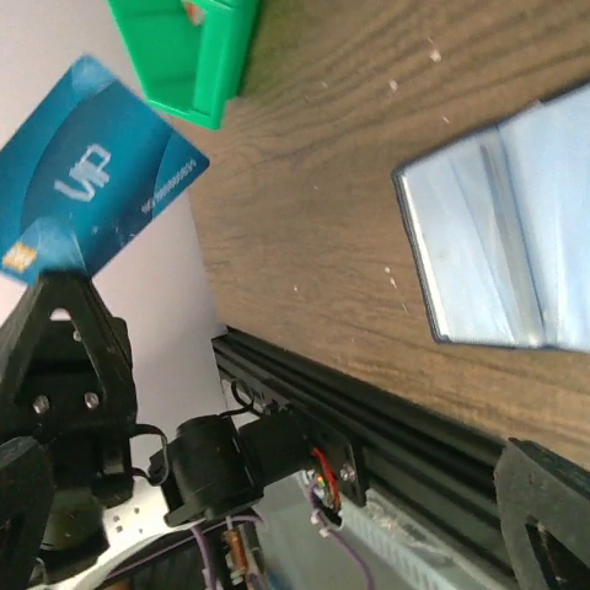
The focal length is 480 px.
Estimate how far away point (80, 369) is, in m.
0.22
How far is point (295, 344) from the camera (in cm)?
47.0
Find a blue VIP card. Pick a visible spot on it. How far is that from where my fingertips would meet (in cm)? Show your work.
Where the fingertips would meet: pixel (274, 468), depth ~ 9.5 cm
Blue VIP card: pixel (92, 166), depth ~ 15.4 cm
Forward = object depth - fingertip depth = 15.4 - 9.5 = 5.9 cm
Right of the fingertips ~ -5.8 cm
Down from the fingertips ~ -7.6 cm
Straight-line distance = sqrt(forward**2 + right**2 + down**2) = sqrt(5.9**2 + (-5.8)**2 + (-7.6)**2) = 11.2 cm
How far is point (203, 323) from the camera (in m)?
0.76
